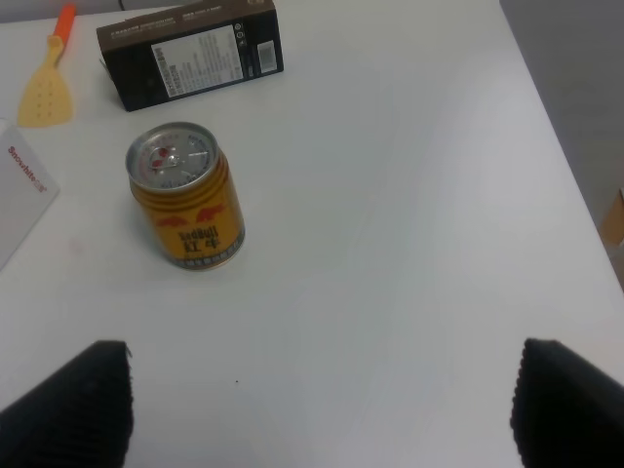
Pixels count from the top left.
width of the can? Round it. Tell me briefly.
Answer:
Around 6 centimeters, I'd say.
Let me know the length of the can. Round it. Tell me briefly.
Answer:
Maybe 11 centimeters.
Depth of the can from the viewer? Round it. Tell me briefly.
Answer:
Roughly 39 centimeters.
